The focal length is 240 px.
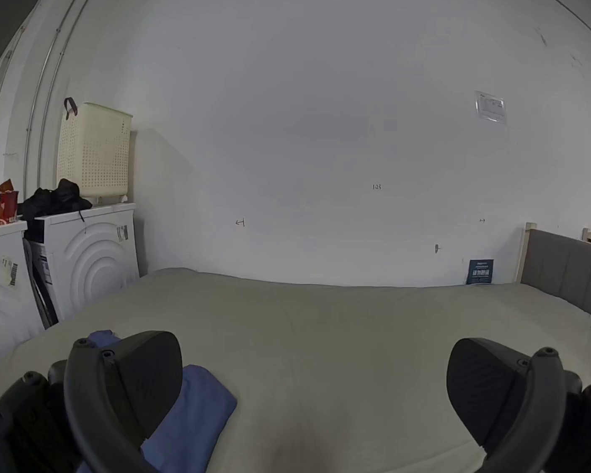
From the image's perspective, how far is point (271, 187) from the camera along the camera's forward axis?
109.2 centimetres

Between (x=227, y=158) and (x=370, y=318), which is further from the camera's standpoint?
(x=227, y=158)

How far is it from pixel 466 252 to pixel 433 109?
757 mm

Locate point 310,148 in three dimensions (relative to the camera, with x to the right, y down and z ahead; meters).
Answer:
(0.067, -0.404, 1.034)

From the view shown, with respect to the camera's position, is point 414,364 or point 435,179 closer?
point 414,364

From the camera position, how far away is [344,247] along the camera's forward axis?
3.600 feet

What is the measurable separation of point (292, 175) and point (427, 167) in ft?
2.11

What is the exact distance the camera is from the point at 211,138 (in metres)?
1.08

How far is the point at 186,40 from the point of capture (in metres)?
0.98

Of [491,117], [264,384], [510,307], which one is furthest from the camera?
[491,117]

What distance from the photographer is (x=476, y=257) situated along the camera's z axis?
3.348ft

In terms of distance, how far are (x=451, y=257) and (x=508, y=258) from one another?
421 mm

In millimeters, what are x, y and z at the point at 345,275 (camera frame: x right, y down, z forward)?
(240, 190, 1119)

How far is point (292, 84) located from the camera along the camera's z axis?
98.2 centimetres

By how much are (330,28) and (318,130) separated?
23.29 inches

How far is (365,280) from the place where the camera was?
3.646 feet

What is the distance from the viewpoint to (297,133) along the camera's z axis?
102.8 cm

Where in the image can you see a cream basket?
[96,150]
